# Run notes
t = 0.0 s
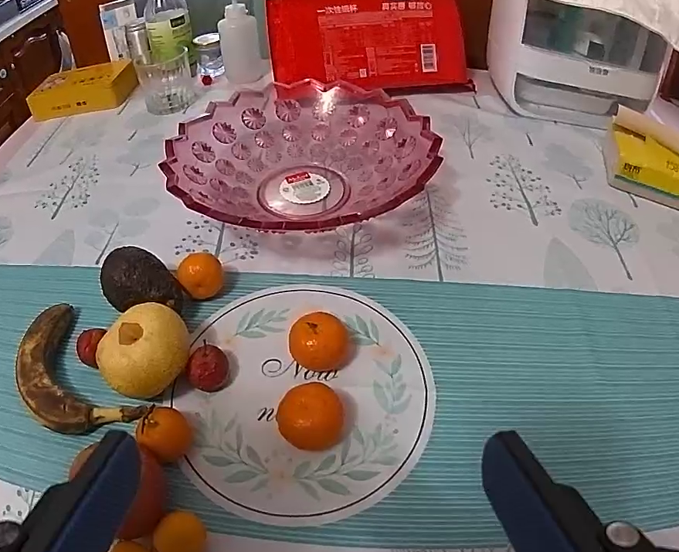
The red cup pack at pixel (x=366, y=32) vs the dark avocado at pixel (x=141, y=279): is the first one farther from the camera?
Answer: Yes
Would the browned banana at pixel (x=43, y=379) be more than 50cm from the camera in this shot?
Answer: No
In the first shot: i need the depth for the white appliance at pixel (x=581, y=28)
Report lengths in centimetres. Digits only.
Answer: 51.2
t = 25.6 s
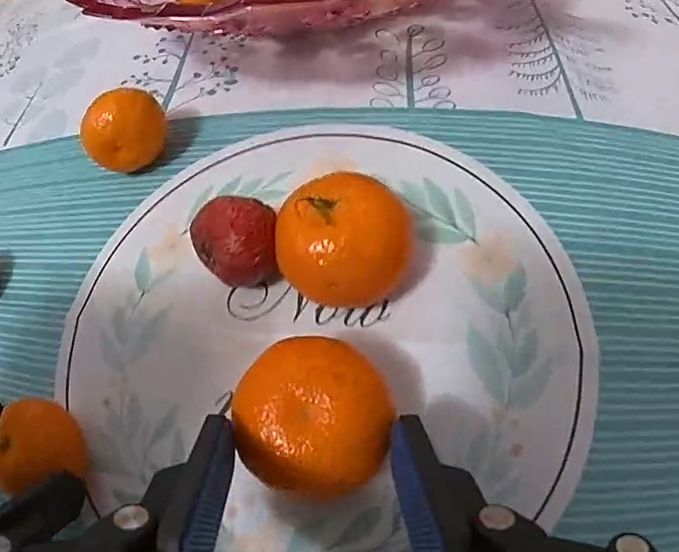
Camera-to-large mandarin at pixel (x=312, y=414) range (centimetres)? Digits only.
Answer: 11.3
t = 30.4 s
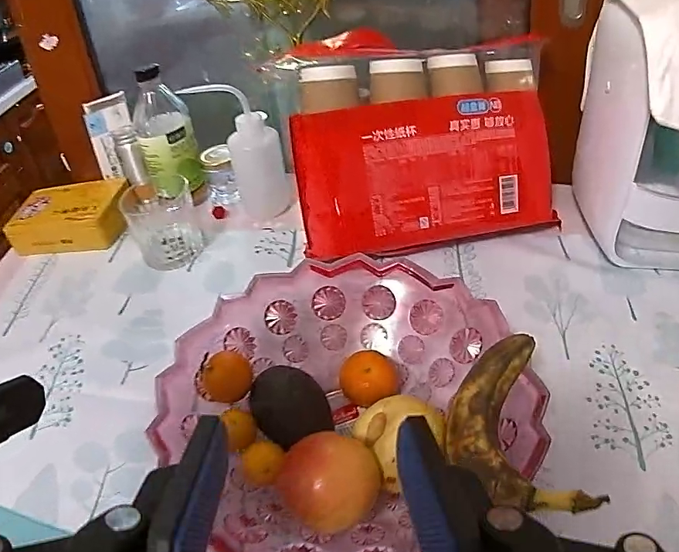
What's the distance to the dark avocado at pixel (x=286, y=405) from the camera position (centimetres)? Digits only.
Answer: 32.1
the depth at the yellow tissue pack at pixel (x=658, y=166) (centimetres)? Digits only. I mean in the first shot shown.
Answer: 47.9
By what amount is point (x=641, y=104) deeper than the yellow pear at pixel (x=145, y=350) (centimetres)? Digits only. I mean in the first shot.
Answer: 26.8
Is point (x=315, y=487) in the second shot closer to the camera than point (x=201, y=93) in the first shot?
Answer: Yes
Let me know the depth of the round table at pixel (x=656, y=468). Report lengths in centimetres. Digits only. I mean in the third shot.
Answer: 30.5
